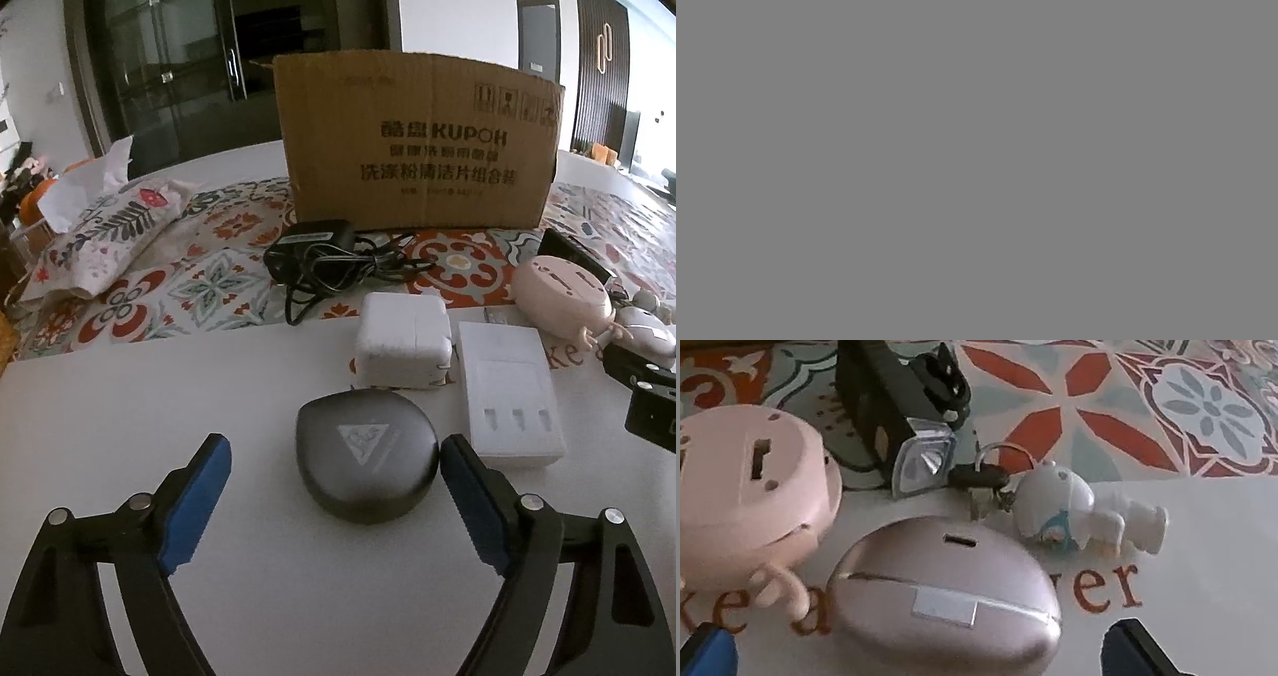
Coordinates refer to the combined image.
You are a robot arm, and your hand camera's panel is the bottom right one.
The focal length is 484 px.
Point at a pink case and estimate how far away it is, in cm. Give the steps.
Position in the image: (946, 607)
Edge pixels: (827, 588), (1061, 625)
Apparent size = sqrt((1061 - 827)^2 + (625 - 588)^2) = 237 px
Actual size: about 6.0 cm
Depth = focal length * actual size / apparent size = 484 * 6.0 / 237 = 12.3 cm
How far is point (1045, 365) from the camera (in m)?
0.23
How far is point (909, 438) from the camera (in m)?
0.15
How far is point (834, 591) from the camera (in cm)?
12.1
